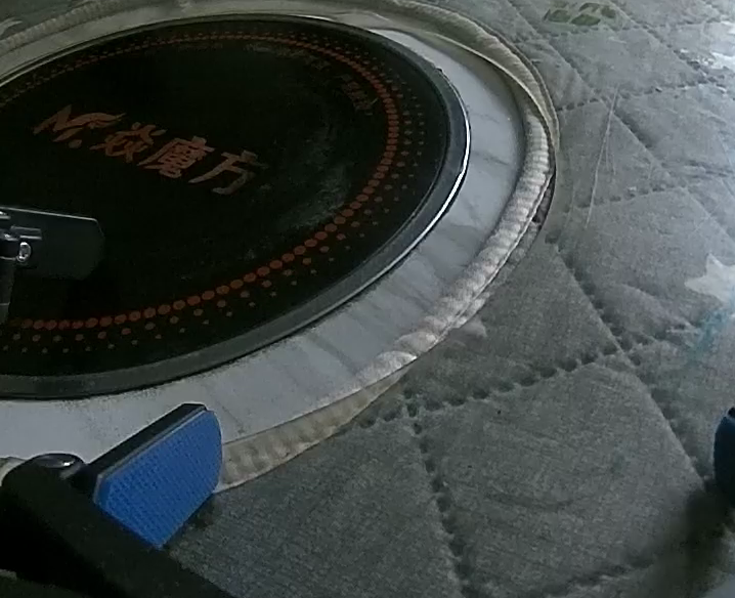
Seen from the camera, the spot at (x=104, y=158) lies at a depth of 268 millimetres.
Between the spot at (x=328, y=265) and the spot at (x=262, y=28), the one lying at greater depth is the spot at (x=262, y=28).
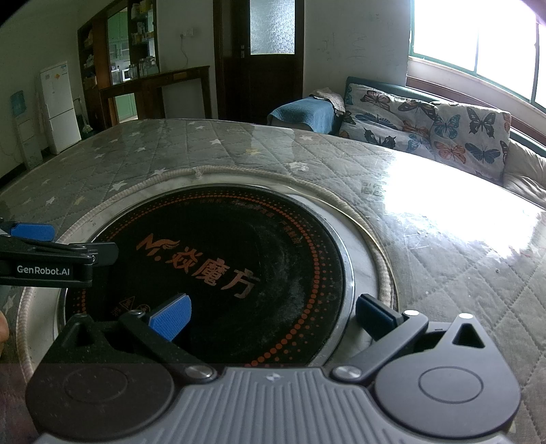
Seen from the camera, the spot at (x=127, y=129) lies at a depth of 531 millimetres.
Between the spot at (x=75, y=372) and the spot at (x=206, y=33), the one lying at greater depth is the spot at (x=206, y=33).
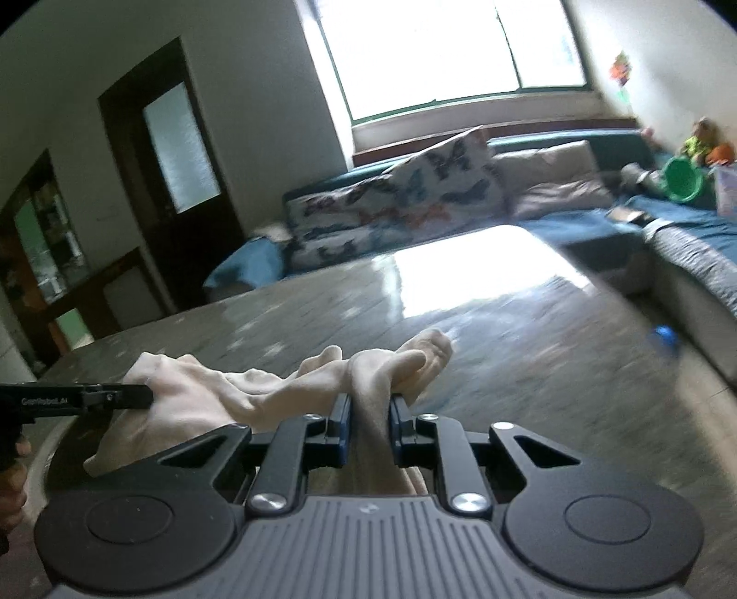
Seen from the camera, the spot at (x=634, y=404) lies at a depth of 174 millimetres.
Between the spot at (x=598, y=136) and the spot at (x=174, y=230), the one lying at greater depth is the spot at (x=174, y=230).
